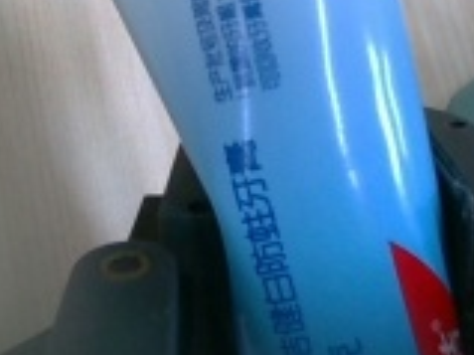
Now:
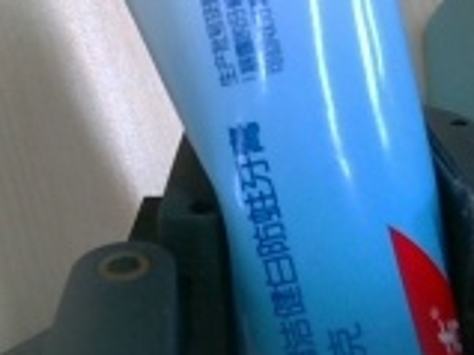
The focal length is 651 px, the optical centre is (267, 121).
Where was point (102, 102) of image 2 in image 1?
[143, 148]
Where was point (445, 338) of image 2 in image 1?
moved
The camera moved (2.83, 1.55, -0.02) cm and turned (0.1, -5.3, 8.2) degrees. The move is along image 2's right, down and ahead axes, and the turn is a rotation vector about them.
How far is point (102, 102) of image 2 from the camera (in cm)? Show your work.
Match in image 1: (143, 148)
Lens distortion: small
Without the rotation = (143, 148) rotated by (-0.1, 5.3, -8.2) degrees = (209, 162)
Shift in x = 209 - 102 = 107 px
Pixels from centre = 209 - 267 = -58 px
Depth = (focal length * move right - pixels from centre * move ahead) / shift = (651 * 2.83 - (-58) * (-0.02)) / 107 = (1842.33 - 1.16) / 107 = 1841.17 / 107 = 17.2 cm
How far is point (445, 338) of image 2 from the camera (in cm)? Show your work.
Match in image 1: it moved, so can't triangulate
Depth by eye ~ 7.5 cm
